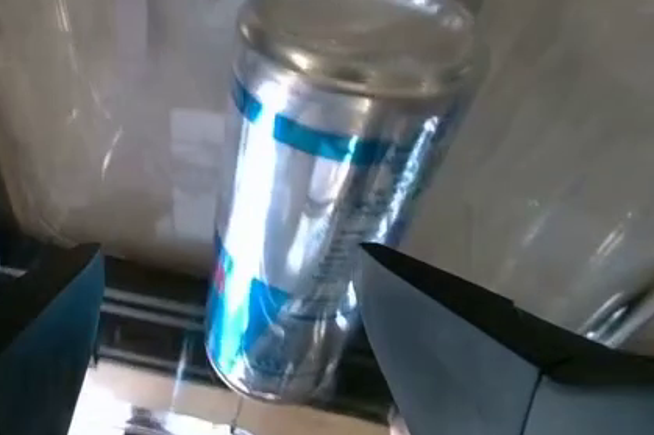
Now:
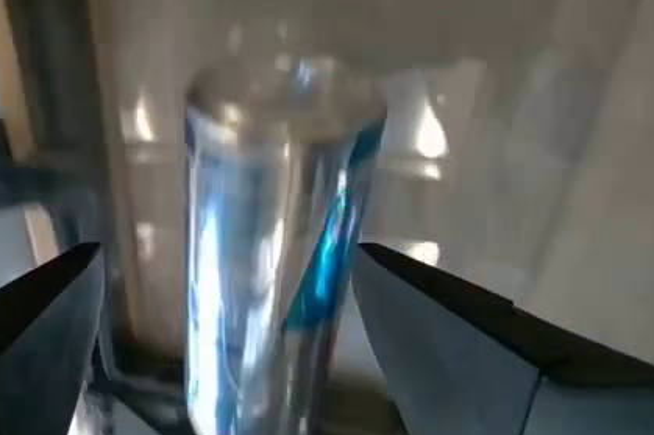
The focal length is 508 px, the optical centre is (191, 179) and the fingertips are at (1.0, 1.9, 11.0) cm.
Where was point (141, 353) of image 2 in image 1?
[19, 240]
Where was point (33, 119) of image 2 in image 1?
out of view
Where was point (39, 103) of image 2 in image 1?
out of view
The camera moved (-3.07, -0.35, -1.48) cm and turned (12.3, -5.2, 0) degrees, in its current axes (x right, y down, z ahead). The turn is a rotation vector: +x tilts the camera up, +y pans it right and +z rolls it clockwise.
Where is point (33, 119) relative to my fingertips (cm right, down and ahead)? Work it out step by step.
In image 1: out of view, so can't triangulate
Estimated depth: about 18.3 cm
Right of the camera = (x - centre x) * depth / focal length = (33 - 191) * 18.3 / 508 = -5.7 cm
Down from the camera = (y - centre y) * depth / focal length = (119 - 179) * 18.3 / 508 = -2.2 cm
From the fingertips = (right, down, depth) - fingertips = (-5.7, -2.2, 18.3) - (1.0, 1.9, 11.0) = (-6.7, -4.1, 7.3) cm
Between the fingers? no
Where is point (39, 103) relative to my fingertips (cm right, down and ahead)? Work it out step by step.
In image 1: out of view, so can't triangulate
Estimated depth: about 18.1 cm
Right of the camera = (x - centre x) * depth / focal length = (39 - 191) * 18.1 / 508 = -5.4 cm
Down from the camera = (y - centre y) * depth / focal length = (103 - 179) * 18.1 / 508 = -2.7 cm
From the fingertips = (right, down, depth) - fingertips = (-5.4, -2.7, 18.1) - (1.0, 1.9, 11.0) = (-6.4, -4.6, 7.1) cm
Between the fingers? no
